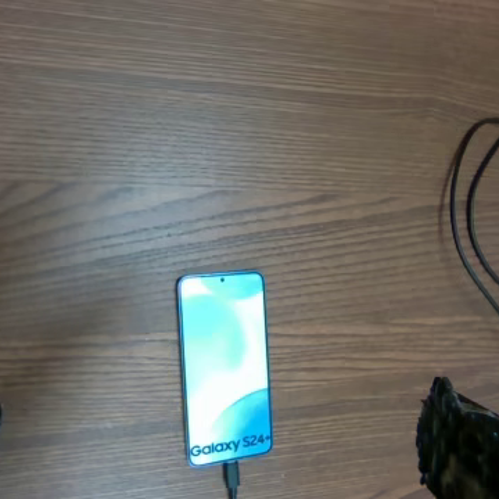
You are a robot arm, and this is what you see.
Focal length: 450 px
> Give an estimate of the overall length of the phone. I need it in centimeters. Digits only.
15.7
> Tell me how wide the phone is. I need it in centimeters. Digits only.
7.4
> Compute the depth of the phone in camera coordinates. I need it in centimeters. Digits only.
37.5
